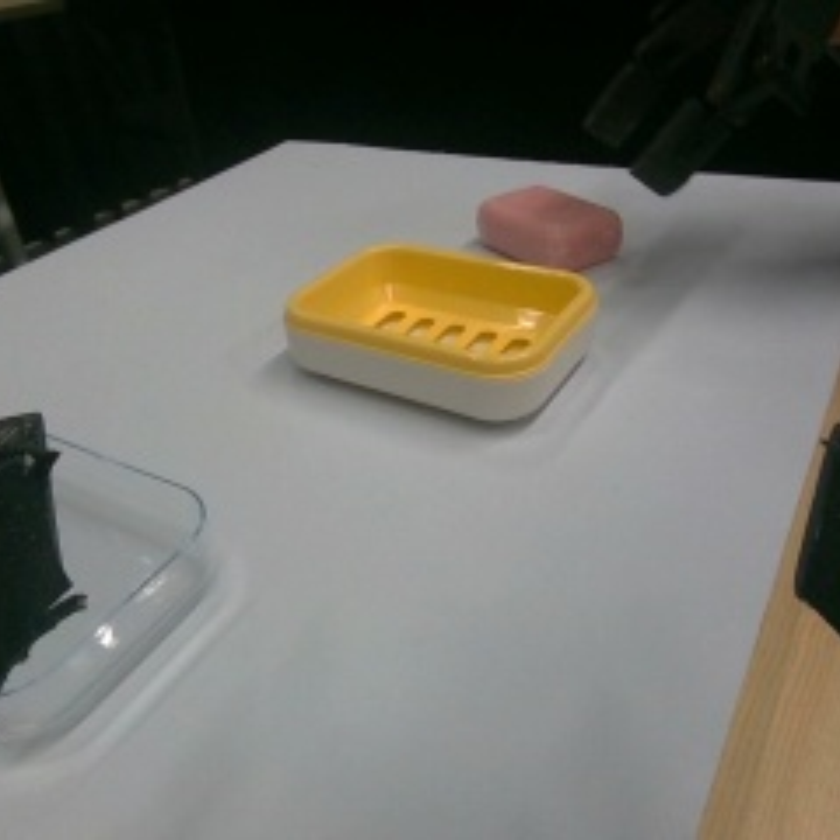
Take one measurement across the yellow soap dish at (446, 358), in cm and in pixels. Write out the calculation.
Physical size ≈ 13.8 cm
Edge pixels: (287, 303), (584, 355)
Size in pixels = √((584 - 287)² + (355 - 303)²) = 302 px
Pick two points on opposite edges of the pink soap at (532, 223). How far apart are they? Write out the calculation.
Physical size ≈ 8.7 cm
Edge pixels: (480, 206), (616, 251)
Size in pixels = √((616 - 480)² + (251 - 206)²) = 143 px
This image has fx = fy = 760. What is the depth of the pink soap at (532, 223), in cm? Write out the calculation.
Distance = focal length × physical size / size in pixels = 760 × 8.7 / 143 = 46.2 cm
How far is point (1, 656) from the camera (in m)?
0.079
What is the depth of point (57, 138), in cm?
211.9
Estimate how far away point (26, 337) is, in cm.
44.4
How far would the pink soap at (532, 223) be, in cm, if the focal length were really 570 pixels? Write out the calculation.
Distance = focal length × physical size / size in pixels = 570 × 8.7 / 143 = 34.7 cm
